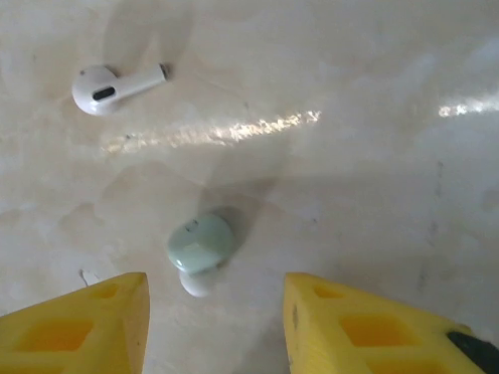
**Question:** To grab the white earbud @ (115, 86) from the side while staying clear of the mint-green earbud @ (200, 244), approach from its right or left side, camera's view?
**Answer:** left

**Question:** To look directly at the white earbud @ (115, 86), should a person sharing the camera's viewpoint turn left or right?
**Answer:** left

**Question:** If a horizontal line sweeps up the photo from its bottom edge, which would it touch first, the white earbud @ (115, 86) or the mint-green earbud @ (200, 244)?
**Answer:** the mint-green earbud

